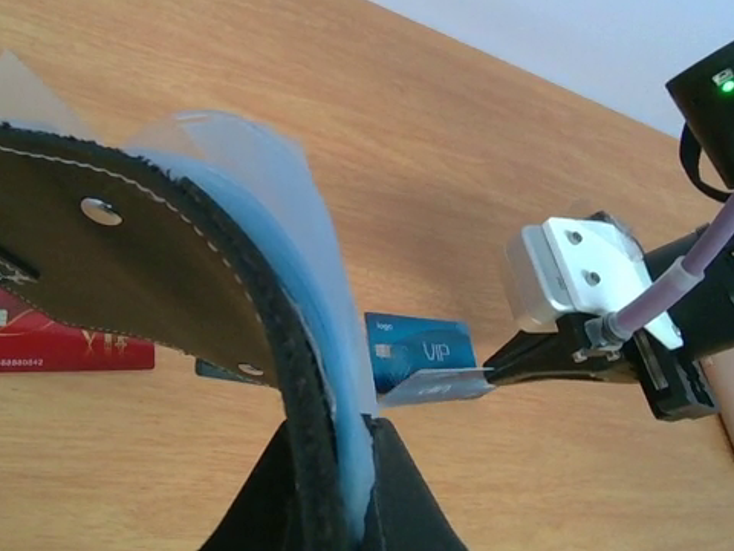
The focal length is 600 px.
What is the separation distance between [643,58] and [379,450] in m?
0.712

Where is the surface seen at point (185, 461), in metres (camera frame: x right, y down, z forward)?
(-0.088, 0.090, 0.291)

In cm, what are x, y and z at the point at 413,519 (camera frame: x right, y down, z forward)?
(0.5, 2.6, 6.5)

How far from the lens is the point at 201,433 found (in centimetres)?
30.1

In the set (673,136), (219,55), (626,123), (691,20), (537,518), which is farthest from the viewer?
(673,136)

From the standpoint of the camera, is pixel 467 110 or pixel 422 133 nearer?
pixel 422 133

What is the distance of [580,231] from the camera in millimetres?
264

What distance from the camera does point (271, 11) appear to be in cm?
48.5

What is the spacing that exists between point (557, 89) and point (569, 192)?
159 mm

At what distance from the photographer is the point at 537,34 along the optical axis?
0.625 m

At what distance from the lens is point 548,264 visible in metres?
0.253

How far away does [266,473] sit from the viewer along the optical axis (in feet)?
0.243

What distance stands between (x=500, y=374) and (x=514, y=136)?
312mm

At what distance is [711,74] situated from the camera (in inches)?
10.03

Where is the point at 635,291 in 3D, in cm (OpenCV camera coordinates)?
(11.4, 0.7, 26.1)

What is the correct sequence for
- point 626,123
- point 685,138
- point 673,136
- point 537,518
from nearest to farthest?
point 685,138 < point 537,518 < point 626,123 < point 673,136

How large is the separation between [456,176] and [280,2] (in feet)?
0.698

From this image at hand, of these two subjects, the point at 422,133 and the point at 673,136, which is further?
the point at 673,136

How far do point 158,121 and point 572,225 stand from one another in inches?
10.06

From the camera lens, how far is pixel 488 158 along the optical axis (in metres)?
0.546

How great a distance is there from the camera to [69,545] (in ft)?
0.825

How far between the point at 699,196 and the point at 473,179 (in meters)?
0.375

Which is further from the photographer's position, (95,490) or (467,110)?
(467,110)
